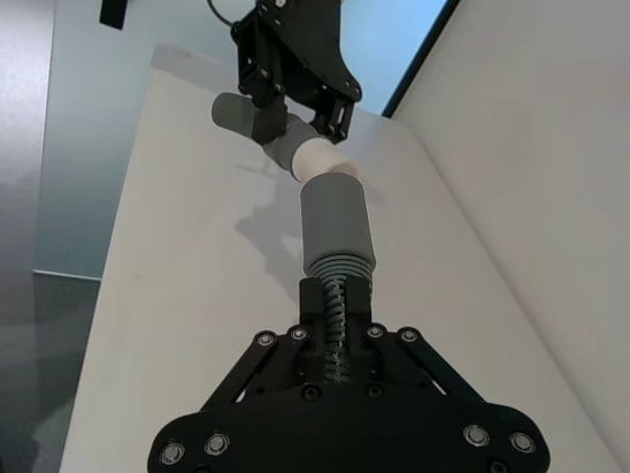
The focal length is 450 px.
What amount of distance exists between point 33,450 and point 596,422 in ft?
2.419

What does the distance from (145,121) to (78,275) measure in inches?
22.54

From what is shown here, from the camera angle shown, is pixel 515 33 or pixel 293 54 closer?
pixel 293 54

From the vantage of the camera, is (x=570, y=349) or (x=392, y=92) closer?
(x=570, y=349)

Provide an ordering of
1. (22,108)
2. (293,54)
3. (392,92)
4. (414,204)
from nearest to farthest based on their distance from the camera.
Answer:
(293,54)
(414,204)
(392,92)
(22,108)

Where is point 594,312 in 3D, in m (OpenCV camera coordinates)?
(0.289, 0.078, 0.462)

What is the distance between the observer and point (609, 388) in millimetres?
441

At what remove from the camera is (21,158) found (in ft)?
3.471

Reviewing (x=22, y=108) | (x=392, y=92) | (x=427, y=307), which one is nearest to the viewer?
(x=427, y=307)

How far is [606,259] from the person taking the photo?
453mm

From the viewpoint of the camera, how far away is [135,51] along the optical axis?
2.009 ft

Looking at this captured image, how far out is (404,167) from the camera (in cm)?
66.0

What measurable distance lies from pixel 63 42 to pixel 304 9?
485 millimetres

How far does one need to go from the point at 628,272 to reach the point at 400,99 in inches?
19.19

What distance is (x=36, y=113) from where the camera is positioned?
1.183m

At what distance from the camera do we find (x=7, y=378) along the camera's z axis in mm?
719

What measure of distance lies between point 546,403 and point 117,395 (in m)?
0.374

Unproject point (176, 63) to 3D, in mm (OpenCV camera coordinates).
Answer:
(-171, -213, 554)

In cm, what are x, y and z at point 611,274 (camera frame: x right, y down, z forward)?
(29.6, 3.8, 44.7)

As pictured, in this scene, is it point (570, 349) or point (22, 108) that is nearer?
point (570, 349)

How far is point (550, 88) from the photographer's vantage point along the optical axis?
20.60 inches

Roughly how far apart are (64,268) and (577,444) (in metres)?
0.868

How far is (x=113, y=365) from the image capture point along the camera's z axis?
261mm
